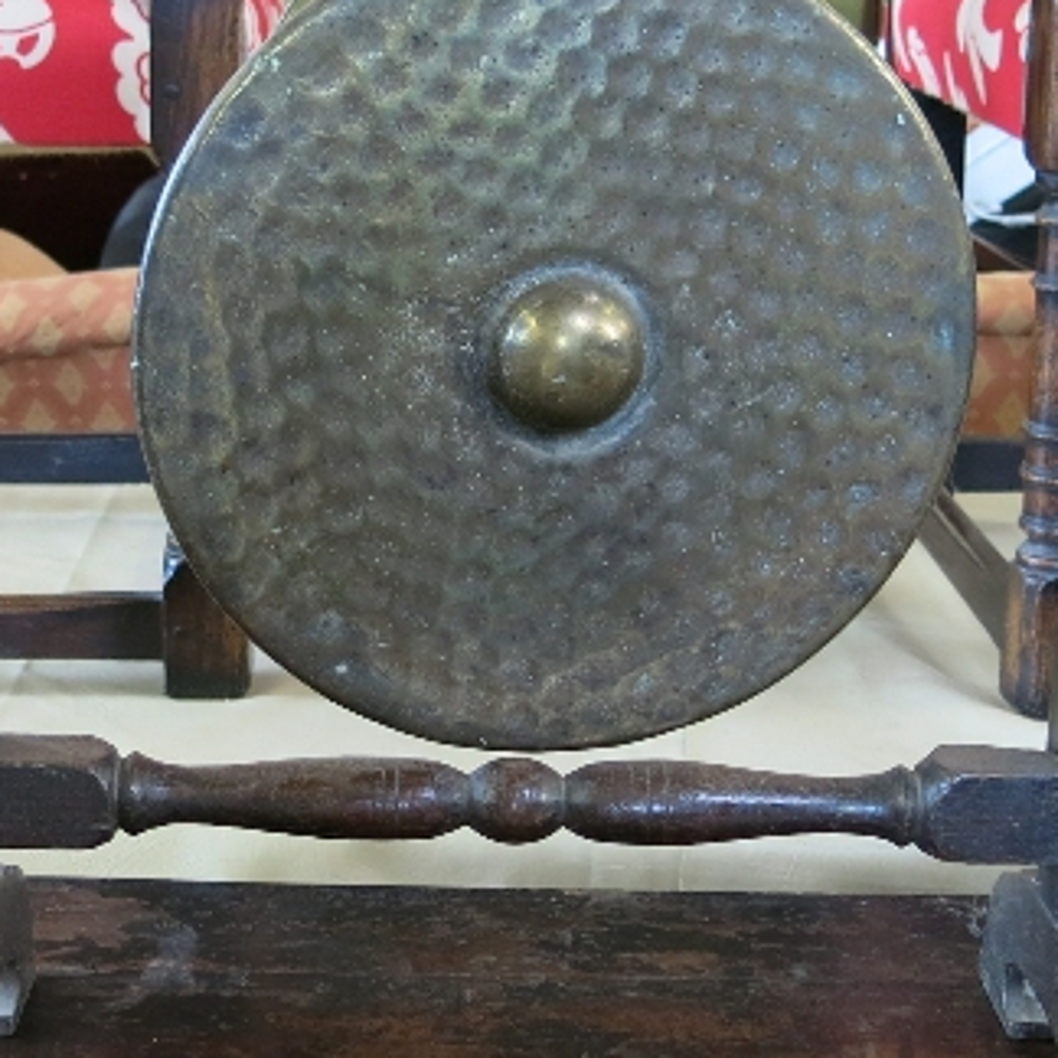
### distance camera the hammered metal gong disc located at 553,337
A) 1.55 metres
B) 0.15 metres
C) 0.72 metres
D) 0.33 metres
A)

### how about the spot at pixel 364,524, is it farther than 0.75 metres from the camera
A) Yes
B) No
A)

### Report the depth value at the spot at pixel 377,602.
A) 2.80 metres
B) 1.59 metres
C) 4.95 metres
B)

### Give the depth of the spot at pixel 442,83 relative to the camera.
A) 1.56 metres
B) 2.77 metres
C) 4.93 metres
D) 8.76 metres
A)

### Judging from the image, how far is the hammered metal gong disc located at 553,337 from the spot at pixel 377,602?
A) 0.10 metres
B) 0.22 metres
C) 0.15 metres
C)

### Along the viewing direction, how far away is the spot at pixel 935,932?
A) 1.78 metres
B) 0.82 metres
A)

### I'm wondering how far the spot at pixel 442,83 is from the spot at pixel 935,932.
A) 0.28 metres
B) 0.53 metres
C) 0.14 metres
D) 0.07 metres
B)

